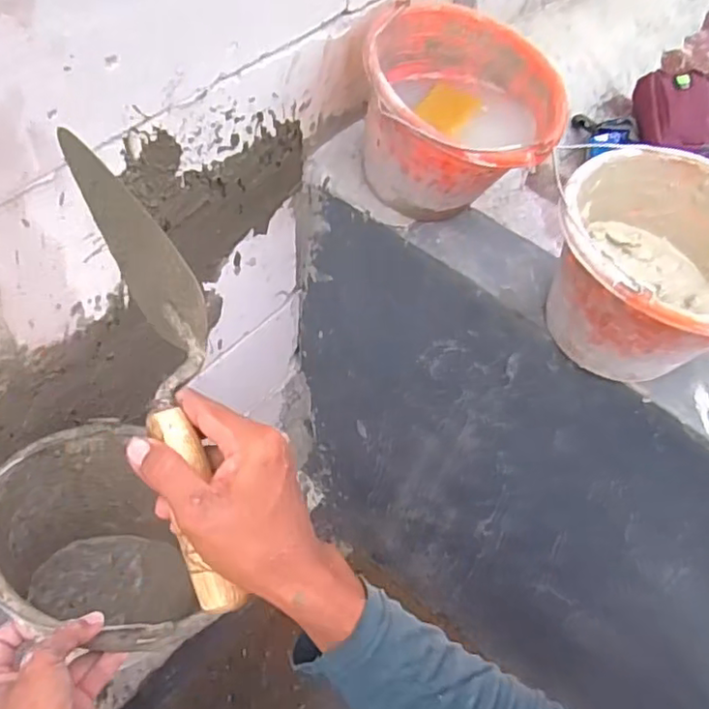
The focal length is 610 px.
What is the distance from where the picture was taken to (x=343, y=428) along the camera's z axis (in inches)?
47.28

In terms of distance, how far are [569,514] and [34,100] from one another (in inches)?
33.31

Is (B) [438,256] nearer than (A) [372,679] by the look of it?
No

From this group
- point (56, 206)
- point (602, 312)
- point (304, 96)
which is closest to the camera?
point (56, 206)

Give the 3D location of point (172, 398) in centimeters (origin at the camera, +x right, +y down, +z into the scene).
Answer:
(-11.5, 2.8, 37.8)

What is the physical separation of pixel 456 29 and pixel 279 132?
0.824ft

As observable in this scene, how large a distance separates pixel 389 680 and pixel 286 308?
2.322ft

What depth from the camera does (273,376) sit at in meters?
1.082

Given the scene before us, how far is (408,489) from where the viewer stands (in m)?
1.190

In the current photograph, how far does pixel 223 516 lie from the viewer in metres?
0.328

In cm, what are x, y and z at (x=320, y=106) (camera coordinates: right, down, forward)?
(-4.4, -30.6, 78.0)

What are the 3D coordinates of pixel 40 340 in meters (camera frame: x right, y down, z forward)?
(-0.321, -0.014, 0.604)

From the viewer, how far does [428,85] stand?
77.5 centimetres

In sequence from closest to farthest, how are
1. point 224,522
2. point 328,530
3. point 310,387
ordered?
1. point 224,522
2. point 310,387
3. point 328,530

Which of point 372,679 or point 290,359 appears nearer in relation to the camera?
point 372,679

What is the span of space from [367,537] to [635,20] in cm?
119.0

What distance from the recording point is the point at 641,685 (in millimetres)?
1021

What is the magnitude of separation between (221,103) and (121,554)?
51.1 centimetres

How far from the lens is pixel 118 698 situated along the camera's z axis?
3.652ft

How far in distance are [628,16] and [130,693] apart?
1.573 metres

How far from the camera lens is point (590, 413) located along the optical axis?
777 millimetres

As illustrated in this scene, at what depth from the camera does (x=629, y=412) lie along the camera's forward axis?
730 millimetres

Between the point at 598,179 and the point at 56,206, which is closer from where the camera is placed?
the point at 56,206
